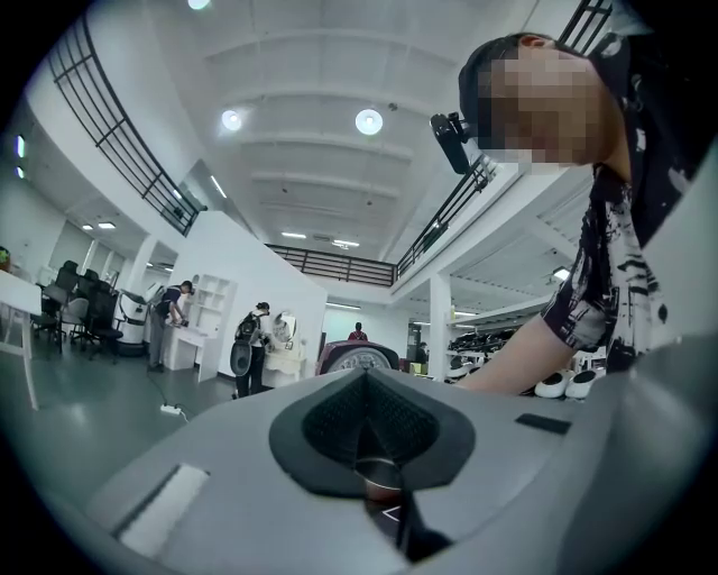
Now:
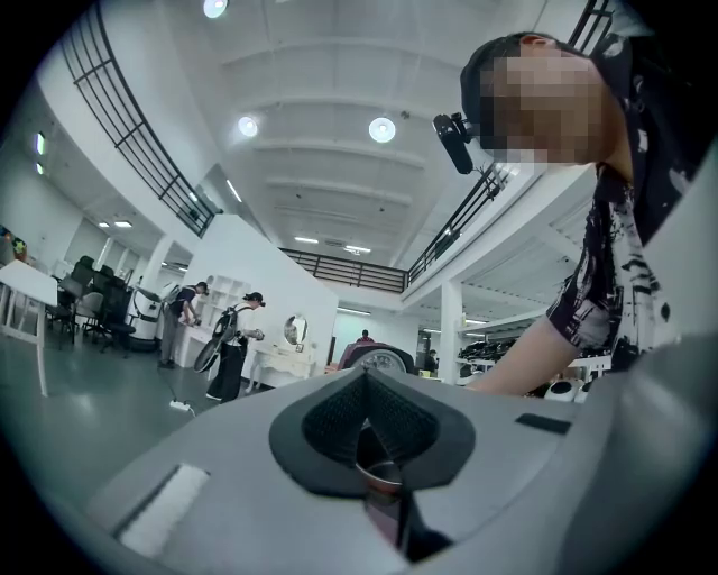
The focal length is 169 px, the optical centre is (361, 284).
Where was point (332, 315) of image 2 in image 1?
[321, 310]
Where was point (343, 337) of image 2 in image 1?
[334, 332]
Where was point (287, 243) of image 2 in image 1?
[274, 238]
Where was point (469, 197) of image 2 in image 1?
[457, 189]
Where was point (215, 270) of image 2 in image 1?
[201, 268]
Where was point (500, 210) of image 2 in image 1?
[488, 202]
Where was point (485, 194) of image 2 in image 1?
[473, 187]
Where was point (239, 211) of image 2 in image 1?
[224, 208]
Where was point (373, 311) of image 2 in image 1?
[362, 305]
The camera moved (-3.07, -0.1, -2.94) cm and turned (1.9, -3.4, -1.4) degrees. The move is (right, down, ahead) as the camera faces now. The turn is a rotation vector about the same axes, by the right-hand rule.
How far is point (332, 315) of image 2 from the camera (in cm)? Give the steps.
In image 1: (321, 310)
Lens distortion: small
Corrected for the turn = (321, 310) rotated by (-1.9, 3.4, 1.4) degrees = (331, 315)
Disparity in x = 331 - 332 = -1 px, too small to triangulate
Estimated depth ≈ 319.0 cm
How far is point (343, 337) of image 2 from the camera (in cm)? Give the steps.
In image 1: (334, 332)
Lens distortion: small
Corrected for the turn = (334, 332) rotated by (-1.9, 3.4, 1.4) degrees = (343, 337)
Disparity in x = 343 - 343 = 0 px, too small to triangulate
Estimated depth ≈ 521.2 cm
